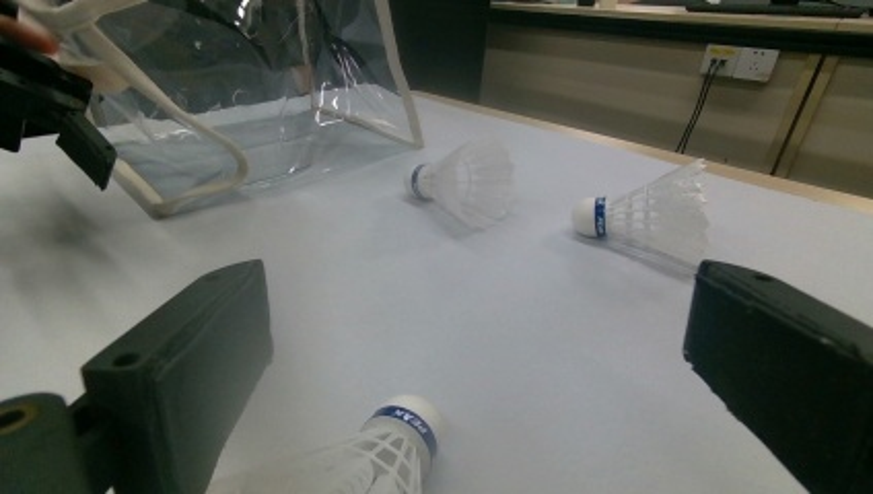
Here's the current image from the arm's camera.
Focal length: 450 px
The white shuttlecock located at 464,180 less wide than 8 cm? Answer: Yes.
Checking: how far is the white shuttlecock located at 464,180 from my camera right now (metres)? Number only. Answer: 0.311
